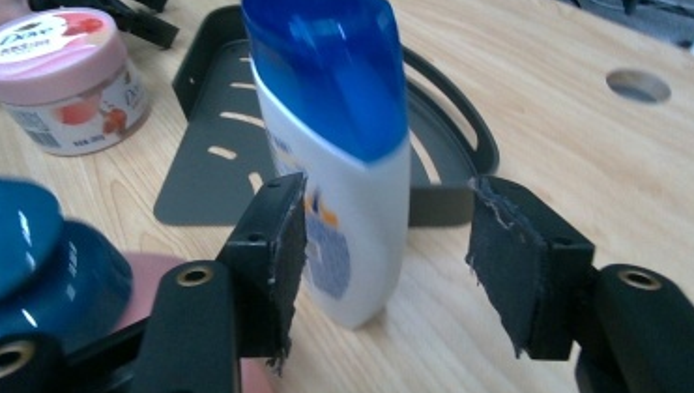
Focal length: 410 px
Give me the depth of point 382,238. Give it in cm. About 15.6 cm.
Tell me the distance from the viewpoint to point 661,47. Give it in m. Roughly 0.377 m.
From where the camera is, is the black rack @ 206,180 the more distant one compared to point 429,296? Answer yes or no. Yes.
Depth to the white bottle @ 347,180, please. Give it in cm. Depth: 11.9 cm.
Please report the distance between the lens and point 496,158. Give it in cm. 24.3 cm.
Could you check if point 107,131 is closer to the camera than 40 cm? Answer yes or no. Yes.
